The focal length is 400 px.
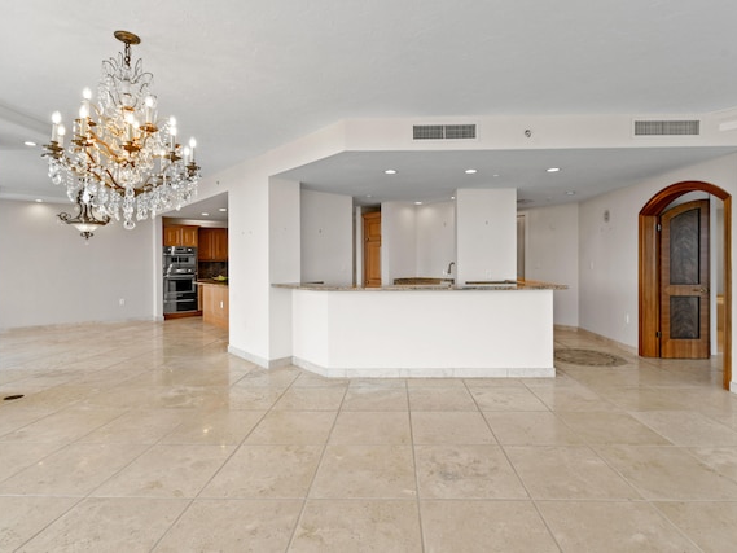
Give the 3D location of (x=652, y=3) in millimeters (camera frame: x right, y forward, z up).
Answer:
(1589, 2176, 1530)

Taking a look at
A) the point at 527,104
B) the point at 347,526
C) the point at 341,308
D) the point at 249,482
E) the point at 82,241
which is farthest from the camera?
the point at 82,241

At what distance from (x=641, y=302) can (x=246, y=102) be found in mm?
5663

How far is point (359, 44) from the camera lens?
8.54 ft

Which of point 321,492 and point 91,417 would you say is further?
point 91,417

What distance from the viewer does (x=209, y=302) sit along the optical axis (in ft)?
29.4

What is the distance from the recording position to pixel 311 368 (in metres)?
4.97

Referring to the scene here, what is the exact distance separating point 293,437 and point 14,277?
8288 mm

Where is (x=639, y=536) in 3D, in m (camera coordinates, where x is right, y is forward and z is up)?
(1.29, 1.85, -1.24)

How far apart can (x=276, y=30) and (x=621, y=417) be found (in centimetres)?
395

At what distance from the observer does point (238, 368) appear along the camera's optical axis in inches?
203

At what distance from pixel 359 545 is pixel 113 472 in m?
1.73

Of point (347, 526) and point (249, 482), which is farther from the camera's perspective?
point (249, 482)

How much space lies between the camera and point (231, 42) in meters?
2.59

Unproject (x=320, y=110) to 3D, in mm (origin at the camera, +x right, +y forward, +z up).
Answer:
(-440, 3680, 1532)

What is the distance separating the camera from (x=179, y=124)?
13.3 ft

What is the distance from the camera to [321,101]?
137 inches

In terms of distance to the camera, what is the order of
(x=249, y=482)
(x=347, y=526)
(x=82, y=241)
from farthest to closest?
(x=82, y=241) > (x=249, y=482) > (x=347, y=526)

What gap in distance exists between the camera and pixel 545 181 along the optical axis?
5.45m

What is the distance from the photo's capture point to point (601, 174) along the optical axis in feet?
16.2

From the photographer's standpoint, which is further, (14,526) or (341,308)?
(341,308)

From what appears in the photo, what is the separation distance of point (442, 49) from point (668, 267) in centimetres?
482

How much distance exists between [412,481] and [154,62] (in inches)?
130
